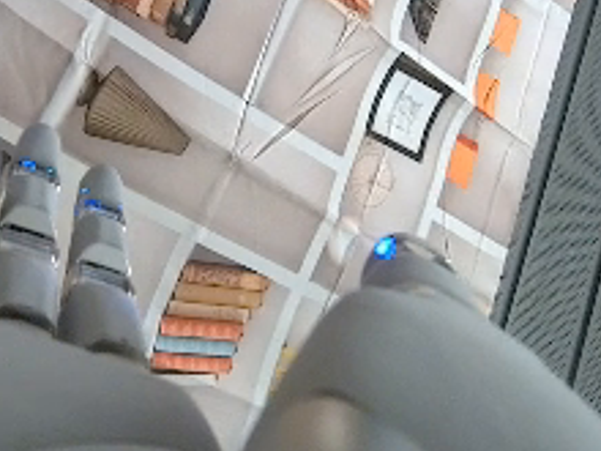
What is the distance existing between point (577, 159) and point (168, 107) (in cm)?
139.7

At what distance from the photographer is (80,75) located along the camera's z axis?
601 millimetres

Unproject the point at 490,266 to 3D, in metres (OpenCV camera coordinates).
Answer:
(0.241, 0.048, 0.940)

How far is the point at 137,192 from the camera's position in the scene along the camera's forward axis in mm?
656

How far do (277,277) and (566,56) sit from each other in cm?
148.9

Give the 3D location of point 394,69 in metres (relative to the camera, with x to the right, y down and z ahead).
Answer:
(0.112, -0.189, 0.842)

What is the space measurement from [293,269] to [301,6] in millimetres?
298

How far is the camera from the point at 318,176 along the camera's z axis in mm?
779

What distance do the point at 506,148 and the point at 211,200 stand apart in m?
0.458

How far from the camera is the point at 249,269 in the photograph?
73.8 centimetres

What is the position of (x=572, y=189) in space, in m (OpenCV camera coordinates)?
(0.644, -0.092, 1.774)

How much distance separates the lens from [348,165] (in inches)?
31.69

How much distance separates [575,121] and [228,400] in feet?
4.724

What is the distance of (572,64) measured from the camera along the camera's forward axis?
75.92 inches

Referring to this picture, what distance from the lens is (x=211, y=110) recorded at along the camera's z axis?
694 millimetres

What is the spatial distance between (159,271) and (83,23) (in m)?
0.269

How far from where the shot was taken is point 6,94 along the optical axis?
56.3cm

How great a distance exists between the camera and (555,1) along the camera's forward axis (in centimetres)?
100.8
